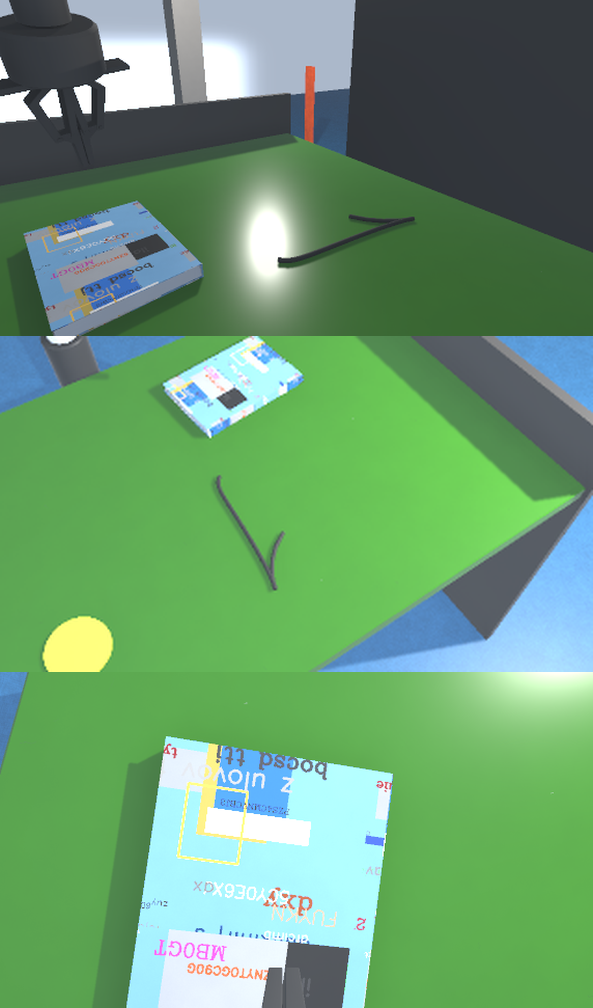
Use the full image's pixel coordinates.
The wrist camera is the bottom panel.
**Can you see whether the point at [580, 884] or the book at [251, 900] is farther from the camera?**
the point at [580, 884]

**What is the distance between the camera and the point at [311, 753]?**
~32.6 cm

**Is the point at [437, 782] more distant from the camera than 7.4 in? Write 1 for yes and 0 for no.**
1

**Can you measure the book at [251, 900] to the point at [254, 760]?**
~8.9 cm

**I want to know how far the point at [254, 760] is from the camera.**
~30.0 cm

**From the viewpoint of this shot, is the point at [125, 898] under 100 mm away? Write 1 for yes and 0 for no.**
0

